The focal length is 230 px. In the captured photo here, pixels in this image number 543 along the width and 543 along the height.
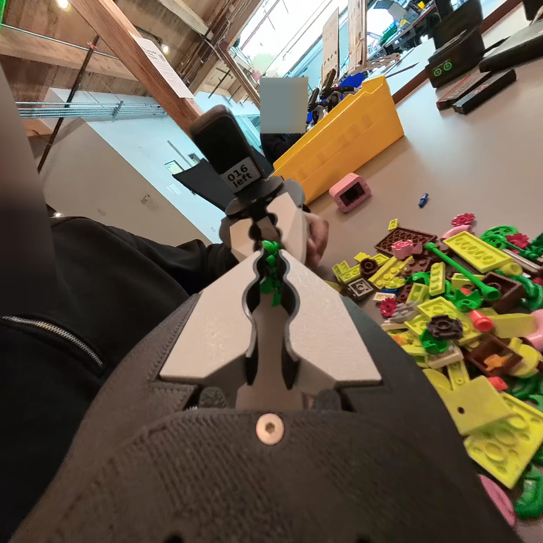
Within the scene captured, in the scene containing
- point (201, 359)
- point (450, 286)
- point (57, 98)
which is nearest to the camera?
point (201, 359)

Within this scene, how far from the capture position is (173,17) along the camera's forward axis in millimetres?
3925

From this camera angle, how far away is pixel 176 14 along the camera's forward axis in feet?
11.67

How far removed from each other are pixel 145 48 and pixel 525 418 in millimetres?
2335

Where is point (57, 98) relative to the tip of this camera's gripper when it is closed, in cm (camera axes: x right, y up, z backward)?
(-296.0, 238.2, -300.0)

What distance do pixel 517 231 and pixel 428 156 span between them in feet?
0.67

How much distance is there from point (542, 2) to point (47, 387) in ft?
2.71

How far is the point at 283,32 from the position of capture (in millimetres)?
4904

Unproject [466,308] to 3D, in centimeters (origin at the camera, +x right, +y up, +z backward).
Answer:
(10.6, -2.0, -12.4)

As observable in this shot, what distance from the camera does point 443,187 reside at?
9.39 inches

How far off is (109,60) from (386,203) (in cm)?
512.0

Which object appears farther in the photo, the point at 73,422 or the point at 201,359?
the point at 73,422

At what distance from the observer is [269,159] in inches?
79.92

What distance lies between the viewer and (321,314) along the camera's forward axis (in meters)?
0.09

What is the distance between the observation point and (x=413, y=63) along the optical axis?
0.74m

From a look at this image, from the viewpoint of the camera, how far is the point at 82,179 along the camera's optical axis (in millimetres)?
3668

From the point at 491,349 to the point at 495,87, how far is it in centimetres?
37.4

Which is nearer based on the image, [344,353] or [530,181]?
[344,353]

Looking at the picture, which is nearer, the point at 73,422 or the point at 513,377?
the point at 513,377

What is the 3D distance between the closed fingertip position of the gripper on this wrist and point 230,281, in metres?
0.06

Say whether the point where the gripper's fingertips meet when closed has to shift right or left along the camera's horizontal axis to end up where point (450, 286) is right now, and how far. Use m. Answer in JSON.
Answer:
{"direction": "right", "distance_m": 0.118}

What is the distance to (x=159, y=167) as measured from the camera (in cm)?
421.9

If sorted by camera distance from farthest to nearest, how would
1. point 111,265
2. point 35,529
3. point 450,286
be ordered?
point 111,265
point 450,286
point 35,529

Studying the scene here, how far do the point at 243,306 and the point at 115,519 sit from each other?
0.06 m

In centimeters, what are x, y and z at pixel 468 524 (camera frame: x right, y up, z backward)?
(3.3, -4.2, -3.8)

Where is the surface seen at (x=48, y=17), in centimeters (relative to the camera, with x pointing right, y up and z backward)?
(-249.6, 284.5, -255.4)

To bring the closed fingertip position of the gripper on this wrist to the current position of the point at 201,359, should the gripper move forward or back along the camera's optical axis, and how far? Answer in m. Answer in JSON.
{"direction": "back", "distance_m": 0.084}
